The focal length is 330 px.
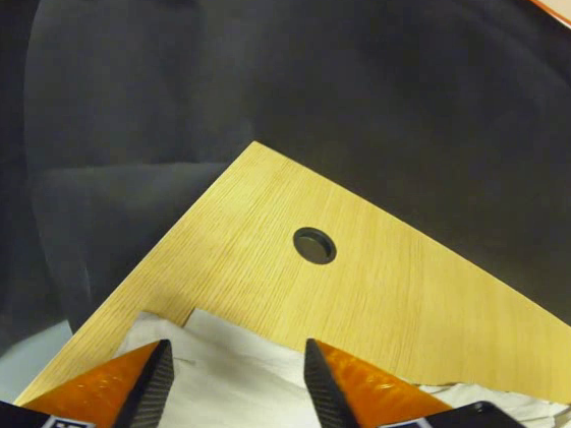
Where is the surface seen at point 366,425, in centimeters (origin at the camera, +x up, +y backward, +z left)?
(-7.6, -8.1, -2.9)

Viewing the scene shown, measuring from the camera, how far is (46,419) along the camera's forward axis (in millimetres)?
56

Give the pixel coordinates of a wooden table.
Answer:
(404,295)

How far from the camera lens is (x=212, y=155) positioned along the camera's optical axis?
20.42 inches

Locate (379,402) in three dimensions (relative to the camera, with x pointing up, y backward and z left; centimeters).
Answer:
(-7.6, -9.6, -3.6)

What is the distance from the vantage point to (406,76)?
37.8cm

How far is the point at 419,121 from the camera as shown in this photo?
41.7cm

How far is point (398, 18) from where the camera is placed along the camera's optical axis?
12.75 inches

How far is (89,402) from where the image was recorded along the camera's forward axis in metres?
0.075

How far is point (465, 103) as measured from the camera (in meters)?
0.371

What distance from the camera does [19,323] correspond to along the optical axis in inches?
19.83
